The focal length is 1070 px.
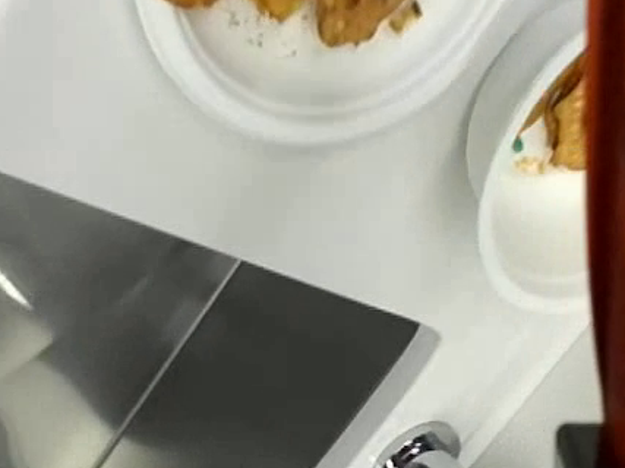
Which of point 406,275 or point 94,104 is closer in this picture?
point 94,104

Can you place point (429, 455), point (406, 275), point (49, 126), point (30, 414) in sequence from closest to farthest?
point (49, 126) < point (406, 275) < point (429, 455) < point (30, 414)

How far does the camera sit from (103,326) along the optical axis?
70.3cm

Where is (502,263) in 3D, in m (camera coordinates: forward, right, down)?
(0.428, 0.077, 0.012)

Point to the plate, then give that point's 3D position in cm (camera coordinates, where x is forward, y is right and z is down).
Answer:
(267, 87), at (37.0, -1.4, -4.8)

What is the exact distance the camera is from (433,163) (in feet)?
1.413

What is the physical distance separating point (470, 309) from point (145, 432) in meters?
0.316

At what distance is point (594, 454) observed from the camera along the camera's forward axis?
0.139 metres

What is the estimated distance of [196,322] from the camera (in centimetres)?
69.5

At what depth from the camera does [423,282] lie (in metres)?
0.472

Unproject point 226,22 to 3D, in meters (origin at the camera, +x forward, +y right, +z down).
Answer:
(0.356, -0.026, -0.066)

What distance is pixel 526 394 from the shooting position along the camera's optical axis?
1.830 feet

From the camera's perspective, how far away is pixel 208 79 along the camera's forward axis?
35.3cm

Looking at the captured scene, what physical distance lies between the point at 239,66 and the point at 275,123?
23 millimetres

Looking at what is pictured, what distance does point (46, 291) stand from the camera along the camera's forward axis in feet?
2.175

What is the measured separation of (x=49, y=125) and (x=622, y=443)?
0.251 meters

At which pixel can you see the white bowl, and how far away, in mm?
[539, 240], 445 mm

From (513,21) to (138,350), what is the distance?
41.8cm

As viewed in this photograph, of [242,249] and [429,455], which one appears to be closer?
[242,249]
